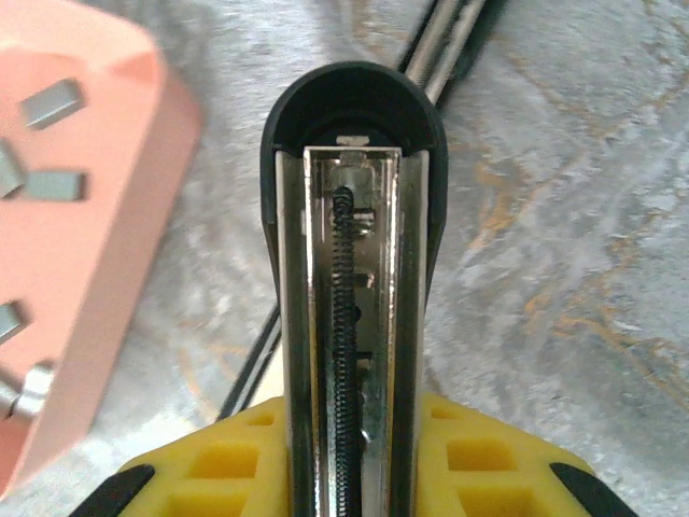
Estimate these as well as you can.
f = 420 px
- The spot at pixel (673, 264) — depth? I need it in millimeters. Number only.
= 159
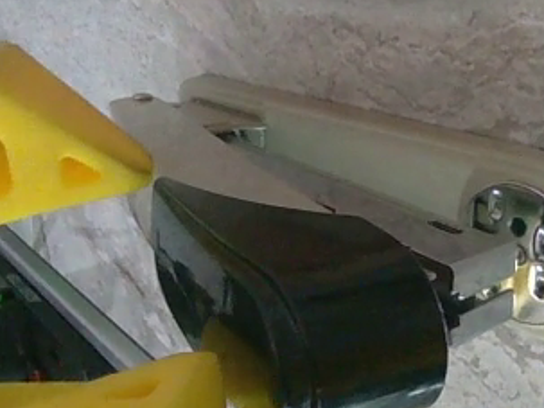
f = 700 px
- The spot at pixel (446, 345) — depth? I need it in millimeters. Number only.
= 104
